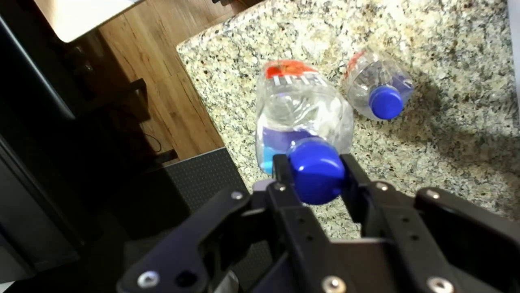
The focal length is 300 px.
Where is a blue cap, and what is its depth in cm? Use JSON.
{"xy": [385, 101], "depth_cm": 29.5}
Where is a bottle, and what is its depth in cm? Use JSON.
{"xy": [304, 111], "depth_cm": 20.1}
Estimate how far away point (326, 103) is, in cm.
20.0
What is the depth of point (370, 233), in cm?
12.3
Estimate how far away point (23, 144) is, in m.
0.920
